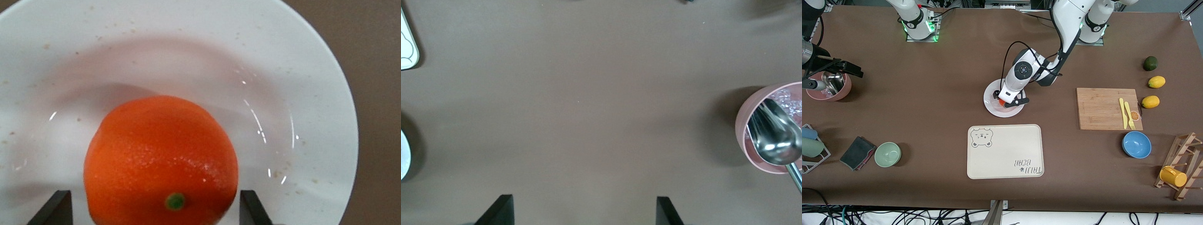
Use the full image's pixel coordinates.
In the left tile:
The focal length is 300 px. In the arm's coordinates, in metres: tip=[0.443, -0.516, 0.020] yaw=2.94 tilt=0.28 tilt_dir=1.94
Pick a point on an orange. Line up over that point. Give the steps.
Orange: at (161, 170)
Spot straight below the gripper: (156, 198)
Offset right in the picture ≈ 0.000 m
Offset up in the picture ≈ 0.038 m
Picture right, in the arm's axes = (cos(yaw), sin(yaw)) = (cos(2.94), sin(2.94)) = (-0.980, 0.200)
Picture up, in the arm's axes = (-sin(yaw), cos(yaw)) = (-0.200, -0.980)
Move = offset right × picture right + offset up × picture up = 0.000 × (-0.980, 0.200) + 0.038 × (-0.200, -0.980) = (-0.008, -0.037) m
New position = tip + move = (0.443, -0.516) + (-0.008, -0.037) = (0.435, -0.553) m
Distance to move = √((-0.008)² + (-0.037)²) = 0.038 m
Lined up already (within 0.02 m)? 0.038 ≥ 0.02, so no
